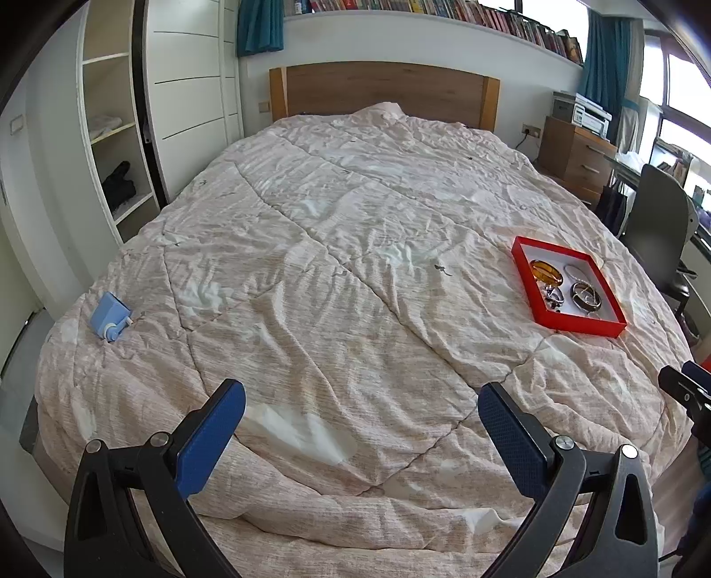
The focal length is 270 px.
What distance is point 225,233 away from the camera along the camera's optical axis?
51.4 cm

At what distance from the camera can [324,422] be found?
0.260 metres

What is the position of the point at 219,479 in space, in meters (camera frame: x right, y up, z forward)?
(-0.127, -0.159, 0.183)

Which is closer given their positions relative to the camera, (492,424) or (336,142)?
(492,424)

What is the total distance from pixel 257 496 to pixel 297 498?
34 mm

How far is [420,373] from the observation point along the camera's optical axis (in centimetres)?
31.3

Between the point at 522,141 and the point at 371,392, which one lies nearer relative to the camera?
the point at 371,392

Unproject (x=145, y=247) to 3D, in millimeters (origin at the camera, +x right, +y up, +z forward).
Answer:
(-500, 127, 482)

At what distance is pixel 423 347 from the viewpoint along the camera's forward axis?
336mm

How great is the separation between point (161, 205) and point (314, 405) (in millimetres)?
1328

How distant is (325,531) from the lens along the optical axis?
0.164 m

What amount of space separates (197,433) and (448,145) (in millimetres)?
1362

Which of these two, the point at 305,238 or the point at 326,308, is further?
the point at 305,238

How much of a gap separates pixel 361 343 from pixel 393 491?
0.186 metres

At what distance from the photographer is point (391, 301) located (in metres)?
0.381

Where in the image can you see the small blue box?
(110, 317)

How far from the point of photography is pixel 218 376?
29.6 cm

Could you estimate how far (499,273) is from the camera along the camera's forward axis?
1.400 feet
